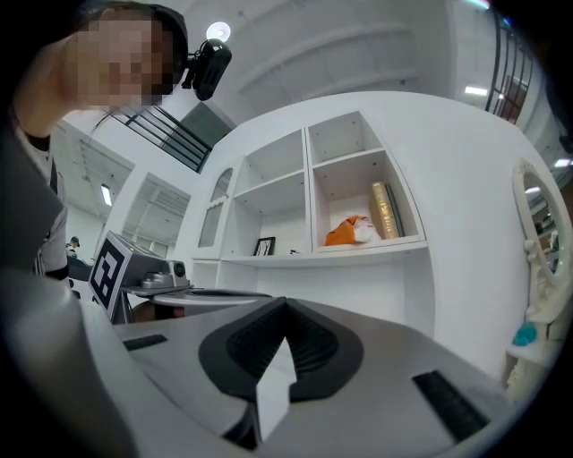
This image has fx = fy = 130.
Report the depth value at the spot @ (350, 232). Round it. Approximately 31 cm
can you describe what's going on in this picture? it's a fisheye view past a gripper's dark jaws towards a white shelving unit holding an orange and white soft-looking item, some upright books or folders and a small dark frame. a person with a blurred face leans in at the upper left, with a black and white marker pattern below them. part of an ornate white mirror shows on the right.
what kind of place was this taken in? it's a bright indoor room with white walls and built-in white shelving.
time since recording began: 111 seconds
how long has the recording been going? it's been going for 111 seconds.
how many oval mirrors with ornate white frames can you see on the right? just one
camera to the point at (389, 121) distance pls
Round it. Approximately 61 cm
